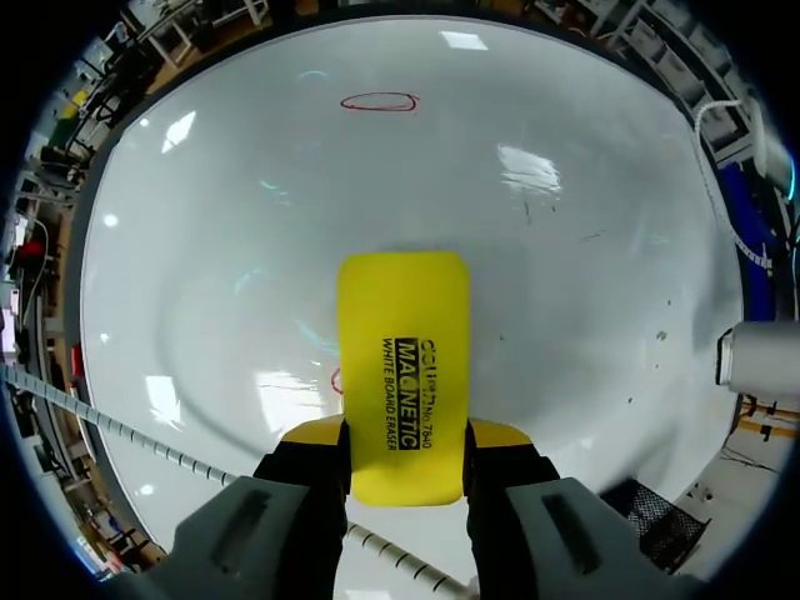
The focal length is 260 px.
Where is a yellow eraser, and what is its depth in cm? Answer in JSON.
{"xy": [404, 300], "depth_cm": 9.0}
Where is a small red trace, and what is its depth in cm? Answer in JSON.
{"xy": [376, 100], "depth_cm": 13.0}
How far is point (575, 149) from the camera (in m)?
0.13
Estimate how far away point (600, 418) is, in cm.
12.1
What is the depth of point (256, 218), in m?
0.12
